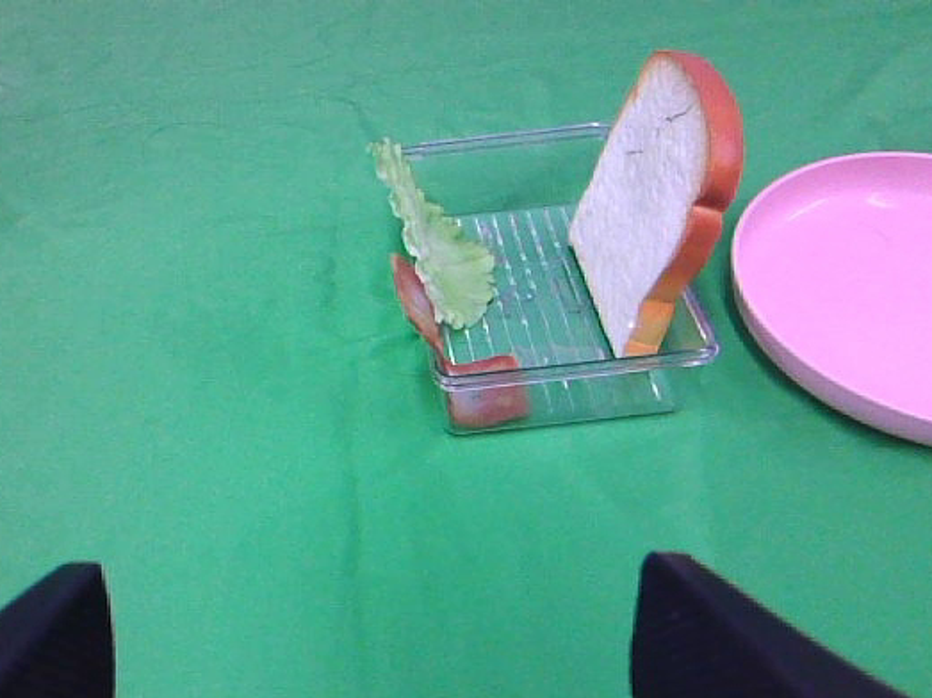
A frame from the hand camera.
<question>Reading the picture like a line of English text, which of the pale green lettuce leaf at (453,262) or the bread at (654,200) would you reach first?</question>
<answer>the pale green lettuce leaf</answer>
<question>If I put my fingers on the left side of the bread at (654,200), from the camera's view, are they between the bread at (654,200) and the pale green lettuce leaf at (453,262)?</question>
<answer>yes</answer>
